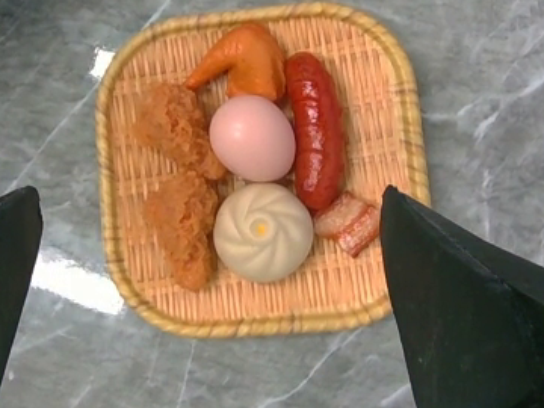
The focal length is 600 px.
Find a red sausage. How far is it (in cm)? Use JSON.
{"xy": [316, 130], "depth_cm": 35.2}
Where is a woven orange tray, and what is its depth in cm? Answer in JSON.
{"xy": [383, 59], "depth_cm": 36.5}
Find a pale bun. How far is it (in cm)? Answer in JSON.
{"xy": [262, 231], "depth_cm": 33.8}
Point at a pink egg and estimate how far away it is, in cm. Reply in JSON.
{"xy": [250, 138], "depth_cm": 34.3}
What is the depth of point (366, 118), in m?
0.368
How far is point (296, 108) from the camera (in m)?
0.358
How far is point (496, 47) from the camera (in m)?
0.379
